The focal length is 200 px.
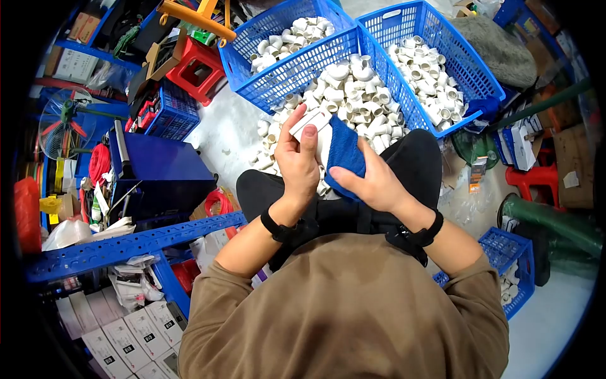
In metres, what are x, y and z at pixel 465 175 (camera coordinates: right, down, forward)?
(0.983, -0.071, 0.972)

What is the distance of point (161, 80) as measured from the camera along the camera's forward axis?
3.243 ft

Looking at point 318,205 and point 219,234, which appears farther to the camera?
point 219,234

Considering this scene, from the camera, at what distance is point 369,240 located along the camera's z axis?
39.8 centimetres

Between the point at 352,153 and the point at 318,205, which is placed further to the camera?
the point at 318,205

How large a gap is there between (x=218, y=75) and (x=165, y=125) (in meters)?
0.56

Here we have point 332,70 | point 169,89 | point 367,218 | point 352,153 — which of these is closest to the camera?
point 352,153

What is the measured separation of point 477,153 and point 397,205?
1.16 metres

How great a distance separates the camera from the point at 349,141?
27.7 cm

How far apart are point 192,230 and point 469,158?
5.040ft

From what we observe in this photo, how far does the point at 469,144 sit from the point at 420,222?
109.5 cm

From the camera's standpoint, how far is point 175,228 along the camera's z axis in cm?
59.2

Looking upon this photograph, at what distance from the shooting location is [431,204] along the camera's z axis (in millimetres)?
415

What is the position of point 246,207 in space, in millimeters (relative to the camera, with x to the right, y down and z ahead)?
(-228, 68, 632)

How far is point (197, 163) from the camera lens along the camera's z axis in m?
1.27

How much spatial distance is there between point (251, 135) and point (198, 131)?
586 millimetres

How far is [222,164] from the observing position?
1.33 metres

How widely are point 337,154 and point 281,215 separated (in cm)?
13.8

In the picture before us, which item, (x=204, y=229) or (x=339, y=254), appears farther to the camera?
(x=204, y=229)

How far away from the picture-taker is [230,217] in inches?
37.74

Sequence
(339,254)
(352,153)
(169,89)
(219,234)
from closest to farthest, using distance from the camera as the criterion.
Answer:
(352,153) < (339,254) < (219,234) < (169,89)

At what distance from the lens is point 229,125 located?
128.6 centimetres

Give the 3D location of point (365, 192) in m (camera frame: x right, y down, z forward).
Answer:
(0.071, 0.008, 0.259)
